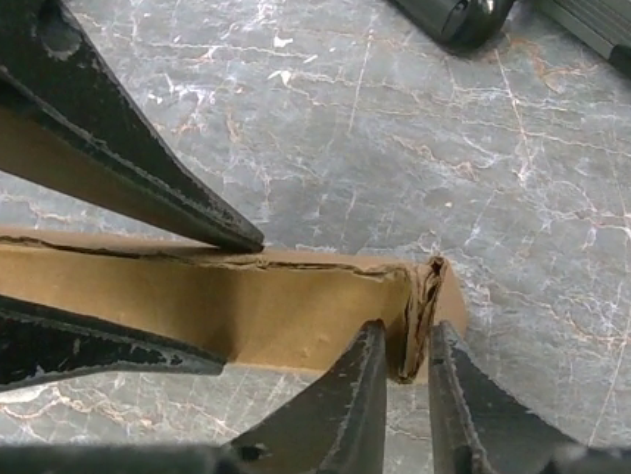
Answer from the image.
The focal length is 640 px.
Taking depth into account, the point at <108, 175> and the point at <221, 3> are 0.301 m apart.
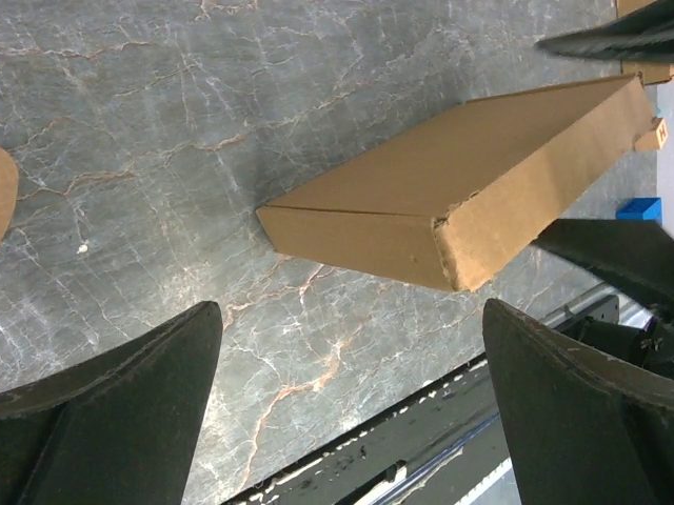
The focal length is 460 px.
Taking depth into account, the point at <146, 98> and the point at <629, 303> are 0.637 m apart.
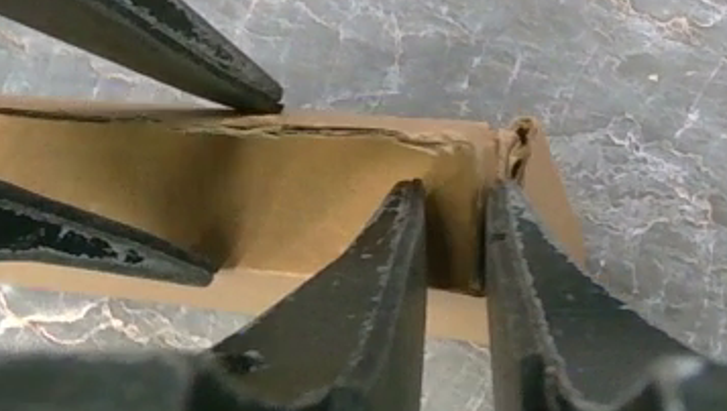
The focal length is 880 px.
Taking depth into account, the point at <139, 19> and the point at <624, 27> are 0.208 m apart.
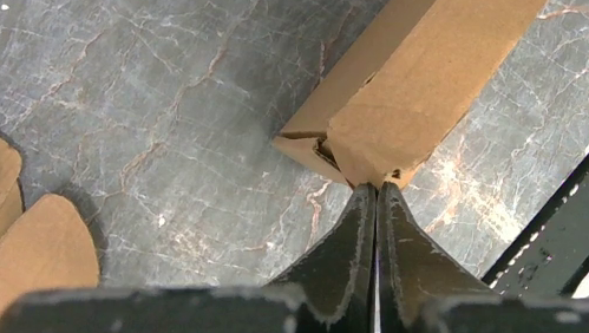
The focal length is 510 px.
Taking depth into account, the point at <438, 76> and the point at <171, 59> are 0.174 m apart.
